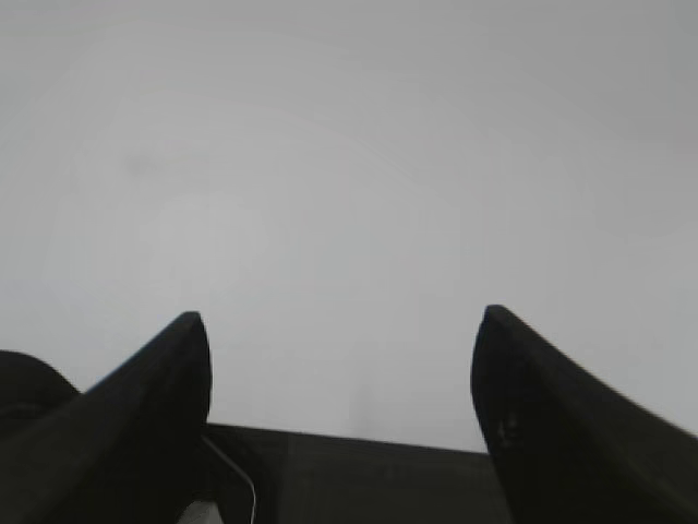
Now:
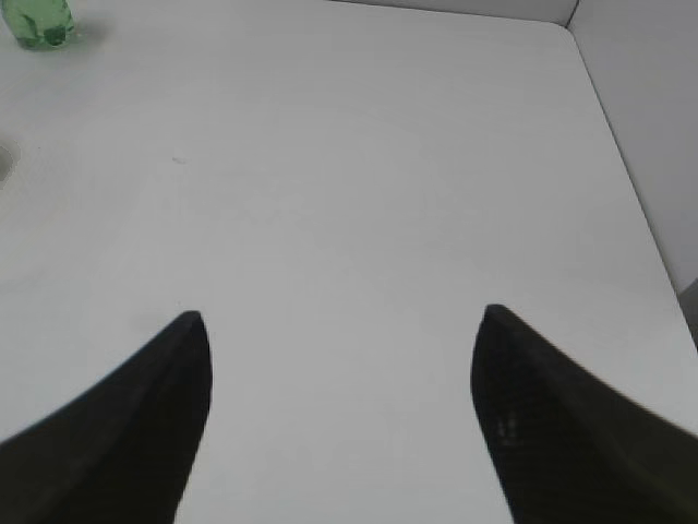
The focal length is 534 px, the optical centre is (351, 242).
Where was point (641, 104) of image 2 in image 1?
out of view
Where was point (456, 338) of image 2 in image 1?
[494, 217]
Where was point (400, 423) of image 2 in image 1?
[421, 308]
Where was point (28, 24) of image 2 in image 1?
out of view
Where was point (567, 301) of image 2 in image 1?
[630, 177]
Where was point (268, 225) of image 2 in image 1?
[280, 58]
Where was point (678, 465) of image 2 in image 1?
on the gripper
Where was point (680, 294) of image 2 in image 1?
out of view
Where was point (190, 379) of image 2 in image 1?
on the gripper
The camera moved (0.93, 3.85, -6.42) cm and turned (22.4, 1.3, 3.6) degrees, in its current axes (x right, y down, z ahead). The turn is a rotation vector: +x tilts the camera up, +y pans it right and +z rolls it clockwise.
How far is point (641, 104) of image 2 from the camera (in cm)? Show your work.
Same point in image 1: out of view, so can't triangulate
Depth ~ 47.5 cm
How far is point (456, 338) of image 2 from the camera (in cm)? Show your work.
Same point in image 1: (494, 217)
Lens distortion: small
Corrected for the turn = (494, 217) rotated by (-22.4, -1.3, -3.6) degrees = (494, 423)
Disparity in y = 423 - 338 = 85 px
Pixels from centre = 423 - 242 = 181 px
Depth = (focal length * move down - pixels from centre * move ahead) / disparity = (534 * 3.85 - 181 * (-6.42)) / 85 = (2055.9 - (-1162.02)) / 85 = 3217.92 / 85 = 37.9 cm
